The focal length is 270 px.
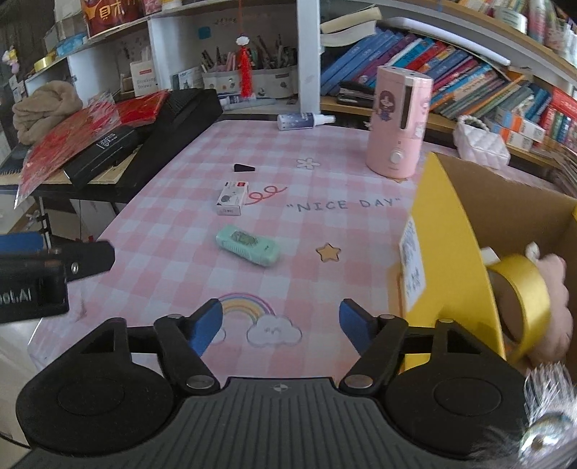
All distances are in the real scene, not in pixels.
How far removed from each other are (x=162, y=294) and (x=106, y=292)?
0.237 ft

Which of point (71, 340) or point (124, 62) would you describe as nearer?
point (71, 340)

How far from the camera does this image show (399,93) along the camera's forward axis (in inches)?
11.29

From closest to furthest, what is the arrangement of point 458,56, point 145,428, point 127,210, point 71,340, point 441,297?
point 145,428, point 441,297, point 71,340, point 127,210, point 458,56

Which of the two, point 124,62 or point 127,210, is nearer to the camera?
point 127,210

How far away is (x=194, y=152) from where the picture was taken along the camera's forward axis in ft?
1.49

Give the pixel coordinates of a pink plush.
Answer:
(555, 285)

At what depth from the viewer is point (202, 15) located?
2.003 ft

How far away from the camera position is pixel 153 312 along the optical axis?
0.23 metres

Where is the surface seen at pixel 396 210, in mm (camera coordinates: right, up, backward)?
(150, 37, -323)

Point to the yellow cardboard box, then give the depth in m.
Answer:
(451, 253), 0.147 m

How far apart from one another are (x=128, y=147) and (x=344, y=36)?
47.8 cm

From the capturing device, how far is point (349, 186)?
14.23 inches

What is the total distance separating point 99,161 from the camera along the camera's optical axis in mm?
387

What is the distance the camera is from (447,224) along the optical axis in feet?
0.52

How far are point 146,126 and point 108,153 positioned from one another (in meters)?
0.10

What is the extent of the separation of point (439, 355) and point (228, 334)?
18.2cm

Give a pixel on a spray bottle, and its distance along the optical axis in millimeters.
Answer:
[303, 120], 494 millimeters

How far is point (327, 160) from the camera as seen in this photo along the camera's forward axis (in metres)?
0.41

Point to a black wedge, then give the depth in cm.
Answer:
[244,168], 39.5 cm

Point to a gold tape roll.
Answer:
[523,299]

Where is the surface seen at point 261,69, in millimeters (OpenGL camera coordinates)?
(-47, 447, -607)

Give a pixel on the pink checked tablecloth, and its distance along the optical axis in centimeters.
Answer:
(173, 231), 30.6 centimeters
